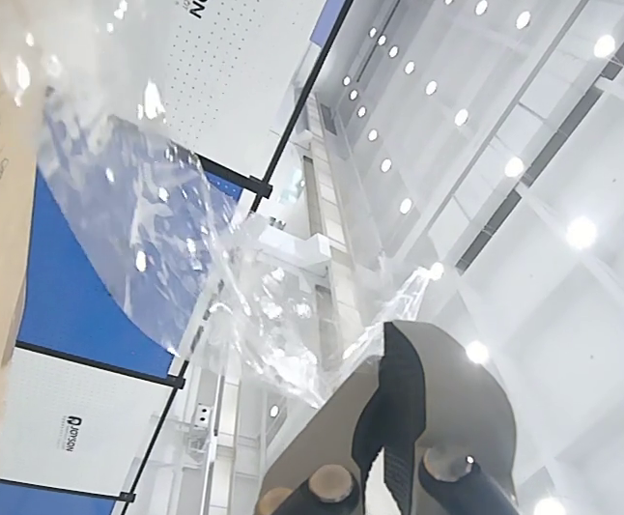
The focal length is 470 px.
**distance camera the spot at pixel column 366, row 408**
Somewhere near 9.6 cm.

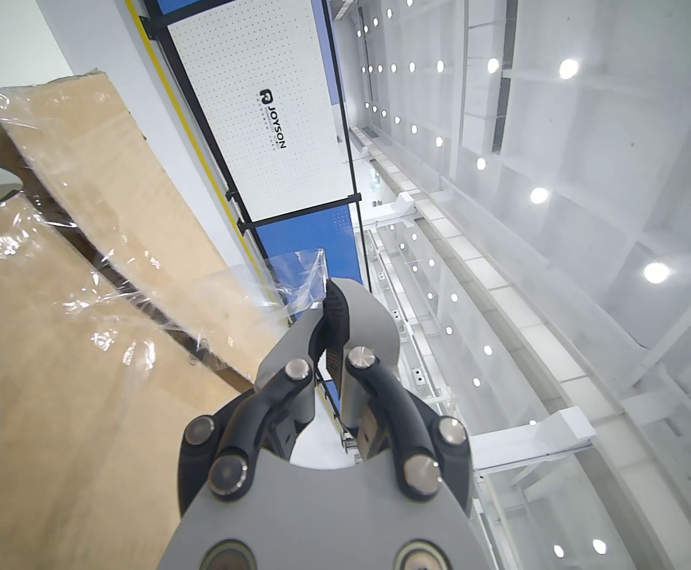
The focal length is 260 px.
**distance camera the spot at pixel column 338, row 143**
Somewhere near 213.4 cm.

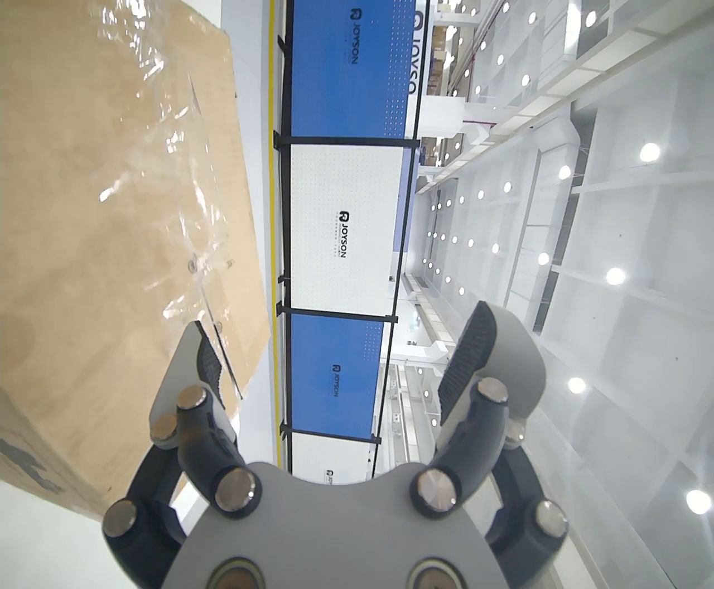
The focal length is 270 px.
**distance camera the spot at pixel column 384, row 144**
Somewhere near 216.3 cm.

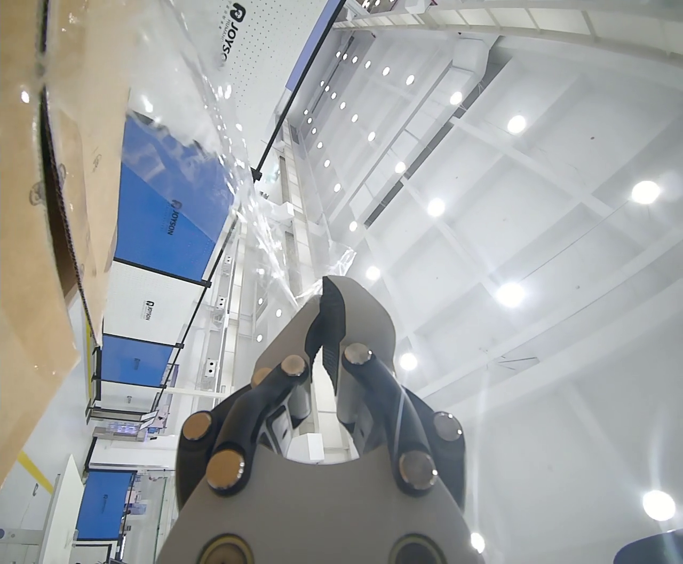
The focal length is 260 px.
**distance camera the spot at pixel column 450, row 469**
Somewhere near 6.2 cm.

